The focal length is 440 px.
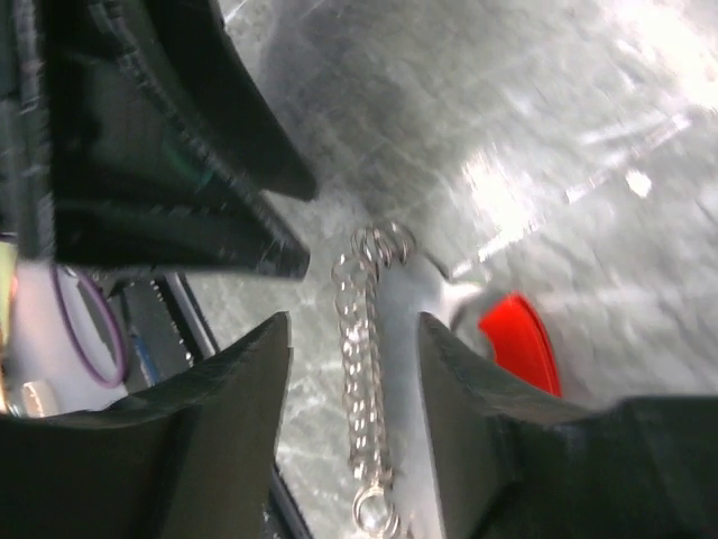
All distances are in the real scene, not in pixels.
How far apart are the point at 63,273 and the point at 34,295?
115mm

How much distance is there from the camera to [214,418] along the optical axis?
0.252 ft

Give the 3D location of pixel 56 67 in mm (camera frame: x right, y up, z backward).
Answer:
(-74, 48, -104)

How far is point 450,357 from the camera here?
0.101 m

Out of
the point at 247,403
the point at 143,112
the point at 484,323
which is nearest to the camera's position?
the point at 247,403

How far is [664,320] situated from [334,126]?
0.155 m

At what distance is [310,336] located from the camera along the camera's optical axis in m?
0.244

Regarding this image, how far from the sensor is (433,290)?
0.192 m

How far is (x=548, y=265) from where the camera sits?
161 millimetres

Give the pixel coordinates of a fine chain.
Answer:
(361, 371)

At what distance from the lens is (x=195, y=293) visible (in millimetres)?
308

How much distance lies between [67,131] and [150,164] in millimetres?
21

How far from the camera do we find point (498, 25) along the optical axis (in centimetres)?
15.7

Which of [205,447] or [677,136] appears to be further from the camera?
[677,136]

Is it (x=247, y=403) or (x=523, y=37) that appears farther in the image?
(x=523, y=37)

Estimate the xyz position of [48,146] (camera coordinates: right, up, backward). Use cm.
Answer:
(-8.0, 3.0, -10.9)

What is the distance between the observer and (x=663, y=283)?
5.51 inches

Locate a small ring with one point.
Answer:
[376,511]
